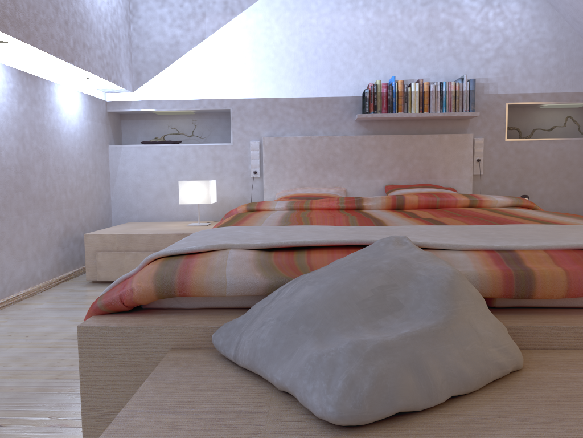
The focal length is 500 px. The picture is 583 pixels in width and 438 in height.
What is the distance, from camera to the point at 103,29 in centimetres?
353

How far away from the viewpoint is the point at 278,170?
402 centimetres

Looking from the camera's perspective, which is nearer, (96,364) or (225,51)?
(96,364)

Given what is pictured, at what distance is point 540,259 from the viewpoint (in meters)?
1.26

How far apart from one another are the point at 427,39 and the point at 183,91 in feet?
6.53

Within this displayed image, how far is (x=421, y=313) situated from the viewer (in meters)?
0.95

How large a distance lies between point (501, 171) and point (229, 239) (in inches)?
129

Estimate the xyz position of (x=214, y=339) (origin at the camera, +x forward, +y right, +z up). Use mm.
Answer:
(1091, -167, -260)

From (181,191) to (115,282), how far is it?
7.58 ft

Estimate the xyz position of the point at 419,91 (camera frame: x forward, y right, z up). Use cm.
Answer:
(385, 97, 97)

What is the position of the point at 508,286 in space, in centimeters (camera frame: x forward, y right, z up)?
(118, 51, -16)

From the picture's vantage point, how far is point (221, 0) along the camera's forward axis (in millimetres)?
4015

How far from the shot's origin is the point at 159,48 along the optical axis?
160 inches

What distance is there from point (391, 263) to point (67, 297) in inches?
94.9

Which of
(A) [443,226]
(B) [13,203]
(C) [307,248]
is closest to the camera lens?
(C) [307,248]

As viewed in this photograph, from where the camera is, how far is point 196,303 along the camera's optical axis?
1.27 meters

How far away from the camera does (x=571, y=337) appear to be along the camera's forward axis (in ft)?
3.61

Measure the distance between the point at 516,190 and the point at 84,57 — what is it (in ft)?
10.9

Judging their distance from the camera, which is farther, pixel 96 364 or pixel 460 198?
pixel 460 198

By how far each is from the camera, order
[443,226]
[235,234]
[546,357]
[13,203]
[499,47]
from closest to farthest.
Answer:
[546,357]
[235,234]
[443,226]
[13,203]
[499,47]

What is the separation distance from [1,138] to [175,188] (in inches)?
61.9

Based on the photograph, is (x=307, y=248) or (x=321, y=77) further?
(x=321, y=77)

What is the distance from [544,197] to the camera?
4.05 m
